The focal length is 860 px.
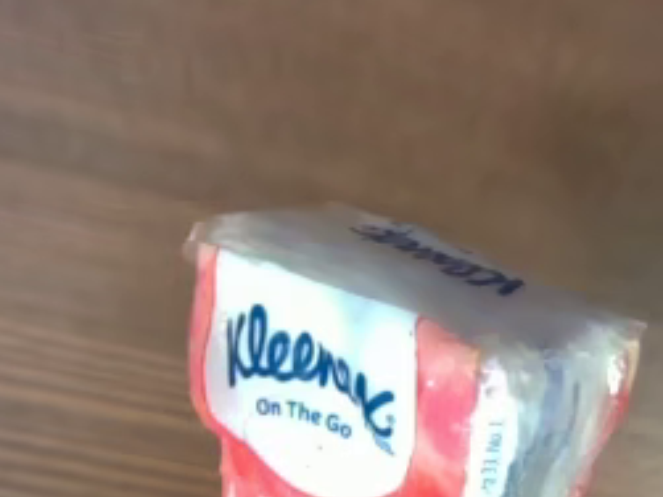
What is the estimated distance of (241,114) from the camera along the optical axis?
20.9cm

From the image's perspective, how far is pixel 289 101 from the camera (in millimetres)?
206

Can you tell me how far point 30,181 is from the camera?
224mm

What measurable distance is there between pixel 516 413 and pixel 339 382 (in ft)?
0.076

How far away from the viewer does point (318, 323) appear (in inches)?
3.86

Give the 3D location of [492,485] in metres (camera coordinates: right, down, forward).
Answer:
(0.016, 0.024, 0.083)

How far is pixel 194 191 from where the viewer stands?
0.220 meters

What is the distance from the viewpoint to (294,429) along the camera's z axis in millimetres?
104

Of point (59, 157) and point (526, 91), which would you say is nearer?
point (526, 91)

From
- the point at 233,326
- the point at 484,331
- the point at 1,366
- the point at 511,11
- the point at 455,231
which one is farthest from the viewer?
the point at 1,366

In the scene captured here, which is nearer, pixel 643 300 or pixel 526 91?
pixel 526 91

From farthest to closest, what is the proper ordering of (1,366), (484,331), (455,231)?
(1,366)
(455,231)
(484,331)

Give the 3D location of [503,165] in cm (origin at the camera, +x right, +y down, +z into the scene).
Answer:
(4.2, -2.0, 20.7)

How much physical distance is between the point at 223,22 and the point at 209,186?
4.0cm

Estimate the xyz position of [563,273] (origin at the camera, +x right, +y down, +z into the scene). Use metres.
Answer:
(0.061, 0.006, 0.218)

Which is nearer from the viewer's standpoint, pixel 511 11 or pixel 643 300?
pixel 511 11

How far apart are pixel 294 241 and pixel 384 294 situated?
0.058ft

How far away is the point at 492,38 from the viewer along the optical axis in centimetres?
19.3

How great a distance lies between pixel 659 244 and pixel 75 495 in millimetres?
193

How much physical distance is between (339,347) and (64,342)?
6.64 inches

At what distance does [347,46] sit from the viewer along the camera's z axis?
19.8 cm

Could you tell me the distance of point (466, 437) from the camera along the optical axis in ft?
0.275

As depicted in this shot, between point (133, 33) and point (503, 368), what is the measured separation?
14.7 cm
